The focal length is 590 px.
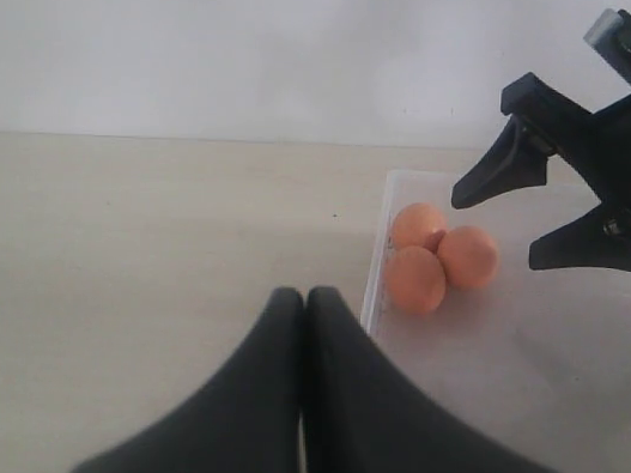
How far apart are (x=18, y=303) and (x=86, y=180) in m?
0.20

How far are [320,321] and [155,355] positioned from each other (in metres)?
0.33

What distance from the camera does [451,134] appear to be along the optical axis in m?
0.67

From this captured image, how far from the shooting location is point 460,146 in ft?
2.25

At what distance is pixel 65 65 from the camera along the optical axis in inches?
26.39

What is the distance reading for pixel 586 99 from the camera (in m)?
0.64

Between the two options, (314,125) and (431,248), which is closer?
(431,248)

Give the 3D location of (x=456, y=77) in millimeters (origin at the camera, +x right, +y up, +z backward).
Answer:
(154, 174, -637)

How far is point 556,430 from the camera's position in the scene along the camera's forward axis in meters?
0.35

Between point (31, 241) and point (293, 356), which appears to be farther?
point (31, 241)

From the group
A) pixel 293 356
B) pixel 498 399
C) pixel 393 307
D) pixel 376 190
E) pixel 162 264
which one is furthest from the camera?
pixel 376 190

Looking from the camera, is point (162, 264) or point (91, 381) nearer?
point (91, 381)

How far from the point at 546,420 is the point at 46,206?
0.47 m

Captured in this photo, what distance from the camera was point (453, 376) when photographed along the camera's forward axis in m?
0.38

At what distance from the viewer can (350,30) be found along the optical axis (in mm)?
614

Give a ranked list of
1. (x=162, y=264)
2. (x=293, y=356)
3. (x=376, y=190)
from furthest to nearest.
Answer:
(x=376, y=190) → (x=162, y=264) → (x=293, y=356)

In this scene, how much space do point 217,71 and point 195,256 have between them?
0.26 m

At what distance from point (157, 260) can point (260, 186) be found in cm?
15.4

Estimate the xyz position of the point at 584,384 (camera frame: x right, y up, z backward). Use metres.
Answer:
(0.167, -0.091, -0.377)

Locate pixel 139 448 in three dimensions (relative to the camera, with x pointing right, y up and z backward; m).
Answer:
(-0.018, -0.022, -0.062)

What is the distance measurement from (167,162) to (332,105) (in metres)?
0.20

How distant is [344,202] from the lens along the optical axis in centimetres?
58.3

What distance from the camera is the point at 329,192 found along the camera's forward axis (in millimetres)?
599
